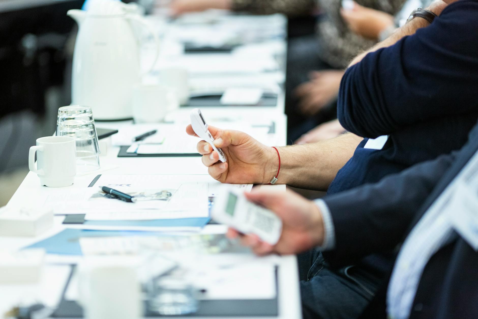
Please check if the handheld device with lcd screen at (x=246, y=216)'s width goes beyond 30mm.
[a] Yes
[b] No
a
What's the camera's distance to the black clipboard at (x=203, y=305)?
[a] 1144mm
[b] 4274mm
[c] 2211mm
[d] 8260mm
a
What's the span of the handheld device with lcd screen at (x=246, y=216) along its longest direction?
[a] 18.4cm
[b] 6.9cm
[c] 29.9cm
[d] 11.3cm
d
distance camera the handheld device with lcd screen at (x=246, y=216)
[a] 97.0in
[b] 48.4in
b
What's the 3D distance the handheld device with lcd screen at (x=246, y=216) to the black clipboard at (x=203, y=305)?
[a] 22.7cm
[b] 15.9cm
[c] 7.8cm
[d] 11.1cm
b
